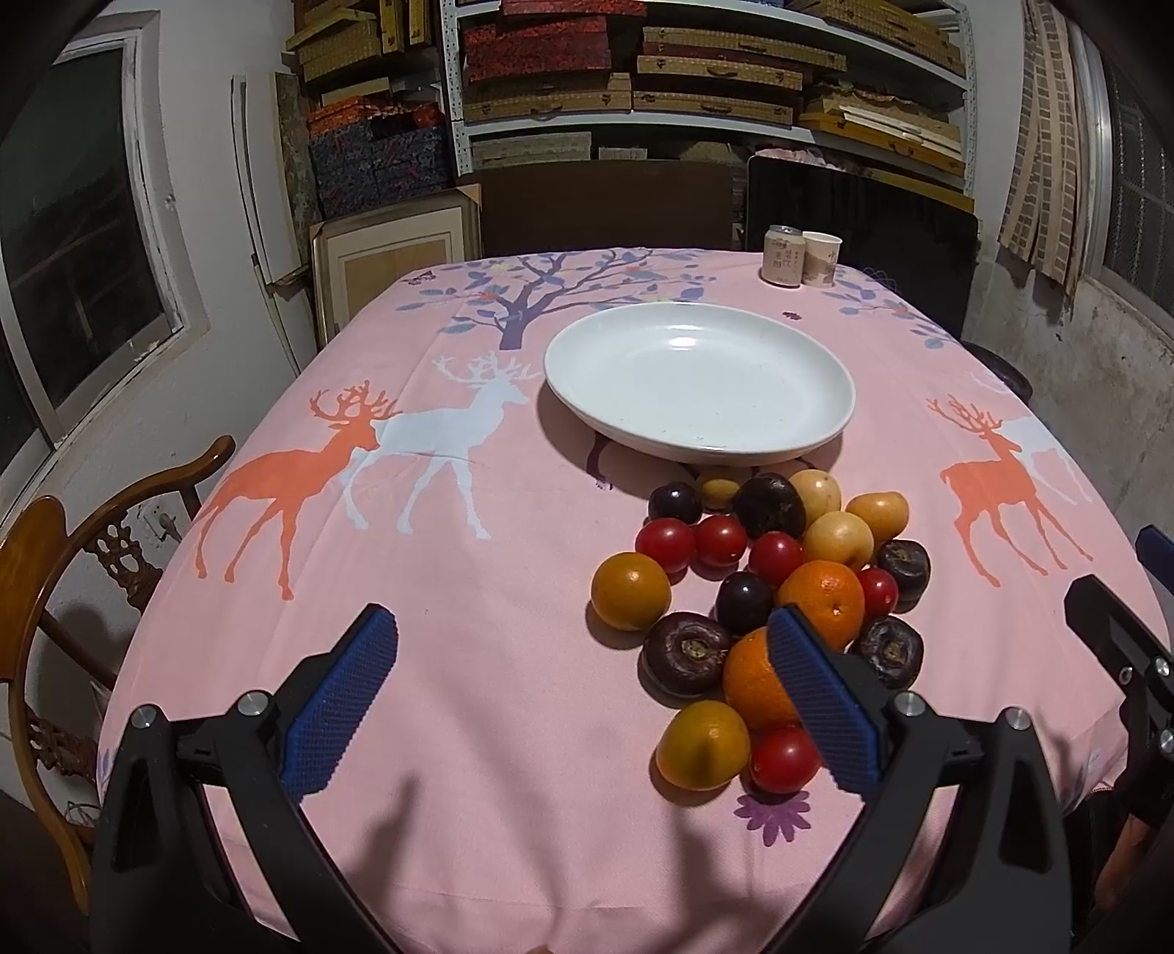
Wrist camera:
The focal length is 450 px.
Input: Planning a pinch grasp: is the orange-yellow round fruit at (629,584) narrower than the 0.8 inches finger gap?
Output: no
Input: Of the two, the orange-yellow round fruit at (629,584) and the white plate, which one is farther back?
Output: the white plate
